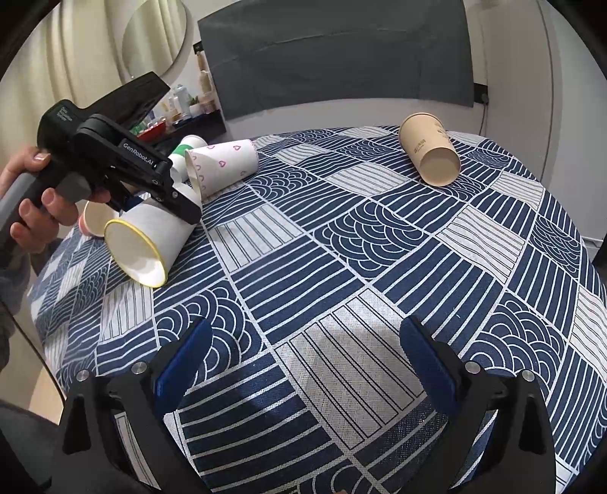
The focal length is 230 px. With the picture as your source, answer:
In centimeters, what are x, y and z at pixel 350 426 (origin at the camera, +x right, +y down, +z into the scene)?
(2.3, 8.3, 8.8)

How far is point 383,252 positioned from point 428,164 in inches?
4.95

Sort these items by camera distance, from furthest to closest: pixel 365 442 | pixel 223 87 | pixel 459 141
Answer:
pixel 223 87 → pixel 459 141 → pixel 365 442

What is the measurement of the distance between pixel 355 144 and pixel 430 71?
0.704 meters

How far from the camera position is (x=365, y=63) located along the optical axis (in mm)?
664

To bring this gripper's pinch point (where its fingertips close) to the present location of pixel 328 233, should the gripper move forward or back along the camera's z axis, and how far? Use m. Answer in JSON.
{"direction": "forward", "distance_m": 0.067}

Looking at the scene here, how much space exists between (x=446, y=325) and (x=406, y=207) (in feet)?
0.402

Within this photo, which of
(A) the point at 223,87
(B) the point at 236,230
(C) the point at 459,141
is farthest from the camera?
(A) the point at 223,87

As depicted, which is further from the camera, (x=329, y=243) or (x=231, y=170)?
(x=231, y=170)

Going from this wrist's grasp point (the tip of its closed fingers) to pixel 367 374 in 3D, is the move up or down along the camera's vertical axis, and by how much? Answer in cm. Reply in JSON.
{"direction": "down", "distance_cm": 2.7}

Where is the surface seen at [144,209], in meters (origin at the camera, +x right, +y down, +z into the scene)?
(-0.131, -0.036, 0.160)

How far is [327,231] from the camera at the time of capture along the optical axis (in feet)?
0.649

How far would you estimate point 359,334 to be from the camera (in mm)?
125

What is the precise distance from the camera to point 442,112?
0.701 m

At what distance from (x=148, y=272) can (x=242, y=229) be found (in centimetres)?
10.1

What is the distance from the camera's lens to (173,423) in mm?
94

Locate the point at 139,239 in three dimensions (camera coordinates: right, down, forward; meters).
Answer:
(-0.137, -0.011, 0.163)

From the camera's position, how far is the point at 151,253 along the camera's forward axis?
0.572ft

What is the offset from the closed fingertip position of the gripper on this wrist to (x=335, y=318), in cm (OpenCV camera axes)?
(1.9, 0.3, 0.7)

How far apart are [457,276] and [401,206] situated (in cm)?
9.0

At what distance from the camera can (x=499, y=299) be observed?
114 mm

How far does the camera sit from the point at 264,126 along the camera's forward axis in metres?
0.994

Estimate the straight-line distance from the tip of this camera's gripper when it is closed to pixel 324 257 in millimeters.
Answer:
59

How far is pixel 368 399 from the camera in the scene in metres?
0.096

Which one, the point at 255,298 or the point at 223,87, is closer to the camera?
the point at 255,298

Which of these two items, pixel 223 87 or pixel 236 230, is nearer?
pixel 236 230

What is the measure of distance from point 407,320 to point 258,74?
1107 millimetres
